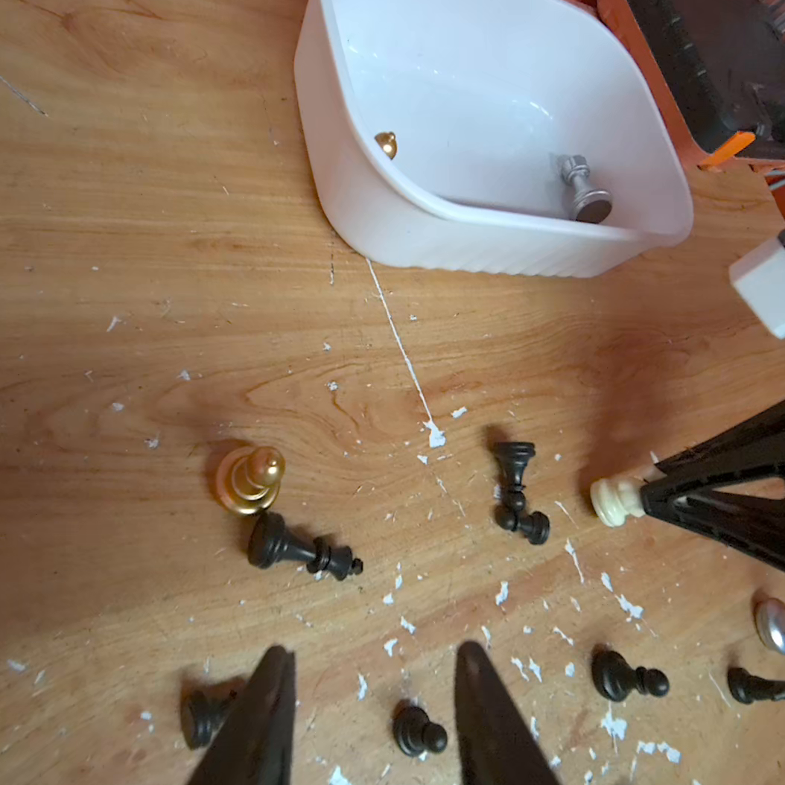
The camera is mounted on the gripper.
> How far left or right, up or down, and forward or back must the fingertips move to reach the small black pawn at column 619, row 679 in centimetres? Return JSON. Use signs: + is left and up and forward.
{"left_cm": -11.9, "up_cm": -14.1, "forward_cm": 9.3}
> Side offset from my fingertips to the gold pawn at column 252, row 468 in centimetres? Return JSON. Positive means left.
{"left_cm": 4.0}
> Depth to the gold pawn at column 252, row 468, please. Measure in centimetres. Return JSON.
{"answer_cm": 16.9}
